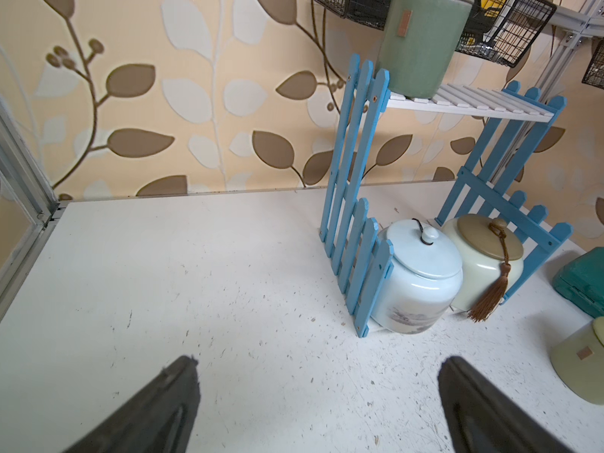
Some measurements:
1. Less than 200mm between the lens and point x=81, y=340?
No.
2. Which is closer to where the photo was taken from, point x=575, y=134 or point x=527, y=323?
Point x=527, y=323.
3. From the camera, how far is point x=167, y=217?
495mm.
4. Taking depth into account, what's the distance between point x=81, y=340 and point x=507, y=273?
552mm.
